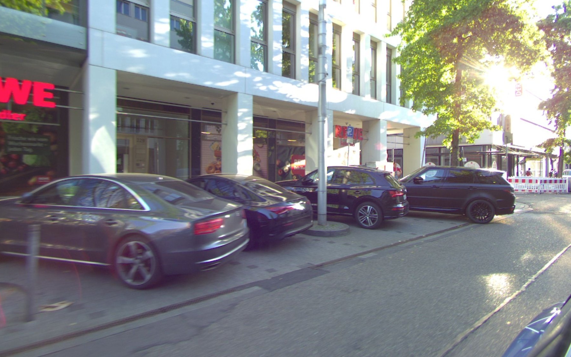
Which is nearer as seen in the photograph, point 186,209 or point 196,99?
point 186,209

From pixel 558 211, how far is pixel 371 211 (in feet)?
28.6

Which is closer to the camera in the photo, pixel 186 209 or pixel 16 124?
pixel 186 209

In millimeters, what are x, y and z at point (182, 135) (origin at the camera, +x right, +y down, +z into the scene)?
(-4257, -1719, 12997)

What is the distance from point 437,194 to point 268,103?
6.65 metres

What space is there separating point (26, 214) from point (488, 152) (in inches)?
1233

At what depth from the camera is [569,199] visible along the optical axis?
17.0 meters

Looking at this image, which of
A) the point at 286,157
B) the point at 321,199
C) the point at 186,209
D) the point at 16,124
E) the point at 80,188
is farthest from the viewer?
the point at 286,157

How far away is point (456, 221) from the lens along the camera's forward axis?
10.1 m

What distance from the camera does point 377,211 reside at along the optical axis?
8.67 meters

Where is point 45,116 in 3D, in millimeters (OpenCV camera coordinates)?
(-7420, -1839, 9635)

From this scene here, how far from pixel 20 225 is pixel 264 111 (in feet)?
34.1

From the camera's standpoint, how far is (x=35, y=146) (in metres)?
9.54

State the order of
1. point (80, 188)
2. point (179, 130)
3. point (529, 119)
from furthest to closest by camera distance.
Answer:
point (529, 119) > point (179, 130) > point (80, 188)

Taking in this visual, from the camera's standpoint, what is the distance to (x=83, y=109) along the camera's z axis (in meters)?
7.74

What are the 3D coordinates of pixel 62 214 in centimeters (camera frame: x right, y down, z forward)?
(-320, 50, 452)

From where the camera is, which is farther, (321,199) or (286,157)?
(286,157)

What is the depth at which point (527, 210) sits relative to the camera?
12.8 metres

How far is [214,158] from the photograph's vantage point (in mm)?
13525

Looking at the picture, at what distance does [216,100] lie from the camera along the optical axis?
11924 millimetres

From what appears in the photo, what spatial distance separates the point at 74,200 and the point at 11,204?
97 cm

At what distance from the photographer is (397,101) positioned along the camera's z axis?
1599cm

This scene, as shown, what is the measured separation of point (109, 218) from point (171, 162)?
396 inches
